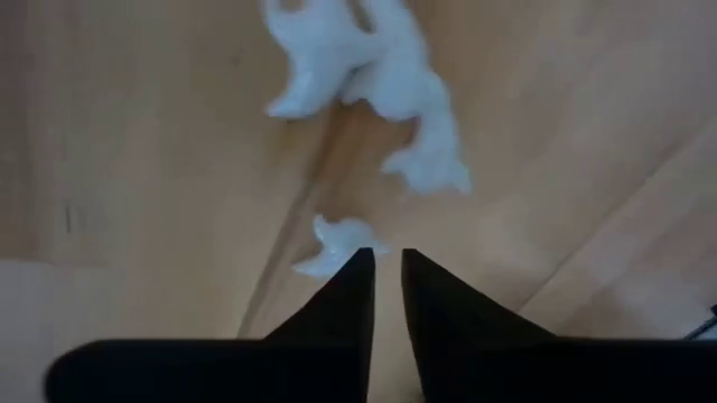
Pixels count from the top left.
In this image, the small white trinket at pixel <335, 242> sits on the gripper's left.
